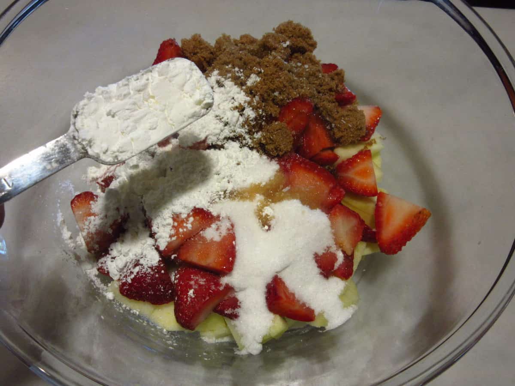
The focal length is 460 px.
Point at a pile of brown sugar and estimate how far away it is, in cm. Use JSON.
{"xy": [278, 82], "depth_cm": 21.7}
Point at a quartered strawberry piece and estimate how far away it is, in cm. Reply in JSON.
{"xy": [196, 295], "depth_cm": 20.1}
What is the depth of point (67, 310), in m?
0.22
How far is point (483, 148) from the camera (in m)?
0.24
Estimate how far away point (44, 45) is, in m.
0.26
